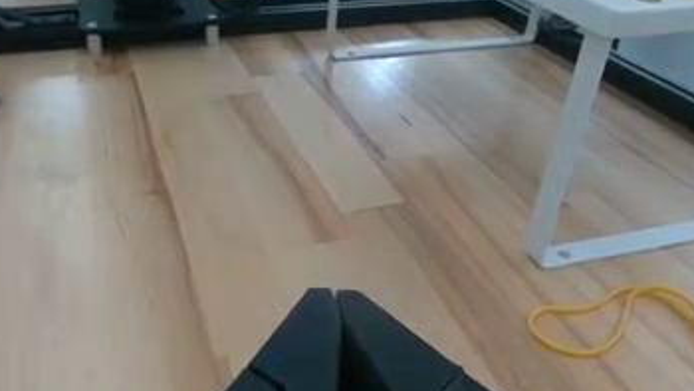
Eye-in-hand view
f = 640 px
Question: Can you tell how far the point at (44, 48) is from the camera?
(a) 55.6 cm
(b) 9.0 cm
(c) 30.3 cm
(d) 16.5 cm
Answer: a

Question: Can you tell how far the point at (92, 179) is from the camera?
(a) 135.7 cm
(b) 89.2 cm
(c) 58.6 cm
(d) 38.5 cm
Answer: d

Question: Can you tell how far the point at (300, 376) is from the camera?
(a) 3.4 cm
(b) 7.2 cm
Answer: b

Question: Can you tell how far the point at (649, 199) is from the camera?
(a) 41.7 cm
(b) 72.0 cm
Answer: a

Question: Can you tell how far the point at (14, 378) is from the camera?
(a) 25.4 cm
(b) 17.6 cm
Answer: a

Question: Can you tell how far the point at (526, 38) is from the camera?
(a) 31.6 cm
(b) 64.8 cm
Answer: b

